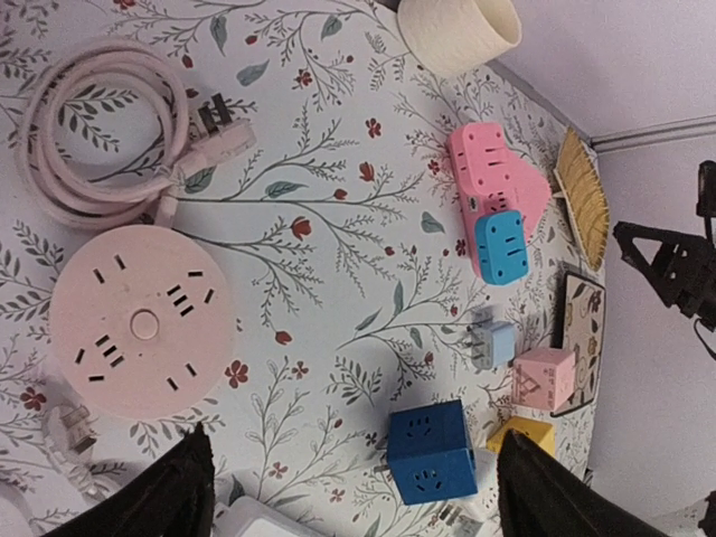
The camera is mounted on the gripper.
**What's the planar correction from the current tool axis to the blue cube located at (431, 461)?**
0.053 m to the right and 0.141 m down

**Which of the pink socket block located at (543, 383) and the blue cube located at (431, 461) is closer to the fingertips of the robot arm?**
The blue cube

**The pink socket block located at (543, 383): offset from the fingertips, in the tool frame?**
0.211 m to the right, 0.198 m down and 0.224 m forward

